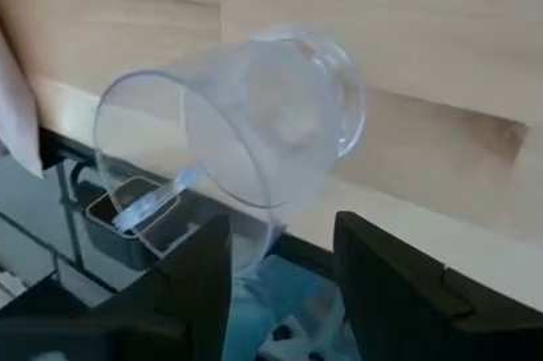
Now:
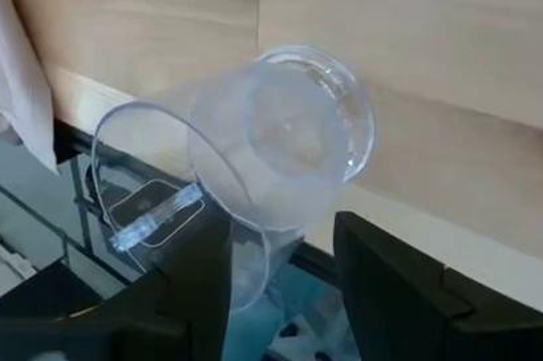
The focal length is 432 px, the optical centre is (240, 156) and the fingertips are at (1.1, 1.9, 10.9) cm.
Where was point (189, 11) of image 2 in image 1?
[159, 19]
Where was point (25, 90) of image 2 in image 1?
[10, 100]
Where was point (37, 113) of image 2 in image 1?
[22, 122]
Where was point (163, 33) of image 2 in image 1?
[137, 41]
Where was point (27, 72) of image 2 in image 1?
[10, 82]
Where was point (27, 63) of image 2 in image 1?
[10, 73]
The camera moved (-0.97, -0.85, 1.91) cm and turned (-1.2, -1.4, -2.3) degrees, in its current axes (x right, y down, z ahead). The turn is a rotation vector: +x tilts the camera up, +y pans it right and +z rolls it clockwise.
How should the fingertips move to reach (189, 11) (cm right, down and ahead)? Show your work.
Same point in image 1: (159, 19)
Lens distortion: small
With the camera's turn undone = (159, 19) rotated by (1.2, 1.4, 2.3) degrees = (175, 7)
Parallax in x = 175 - 189 = -14 px
Pixels from centre = 175 - 240 = -65 px
Depth = (focal length × move right - pixels from centre × move ahead) / parallax = (432 × (-0.97) - (-65) × 1.91) / (-14) = (-419.04 - (-124.15)) / (-14) = -294.89 / (-14) = 21.1 cm
Right of the camera = (x - centre x) × depth / focal length = (189 - 240) × 21.1 / 432 = -2.5 cm
Down from the camera = (y - centre y) × depth / focal length = (11 - 156) × 21.1 / 432 = -7.1 cm
Offset = (right, down, depth) - fingertips = (-2.5, -7.1, 21.1) - (1.1, 1.9, 10.9) = (-3.6, -9.0, 10.2) cm
Between the fingers? no
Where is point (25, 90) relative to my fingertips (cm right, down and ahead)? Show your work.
Same point in image 1: (10, 100)
Lens distortion: small
With the camera's turn undone = (10, 100) rotated by (1.2, 1.4, 2.3) degrees = (25, 83)
Parallax in y = 83 - 90 = -7 px, too small to triangulate
Estimated depth ≈ 29.9 cm
Right of the camera = (x - centre x) × depth / focal length = (25 - 240) × 29.9 / 432 = -14.9 cm
Down from the camera = (y - centre y) × depth / focal length = (90 - 156) × 29.9 / 432 = -4.6 cm
Offset = (right, down, depth) - fingertips = (-14.9, -4.6, 29.9) - (1.1, 1.9, 10.9) = (-16.0, -6.5, 19.0) cm
Between the fingers? no
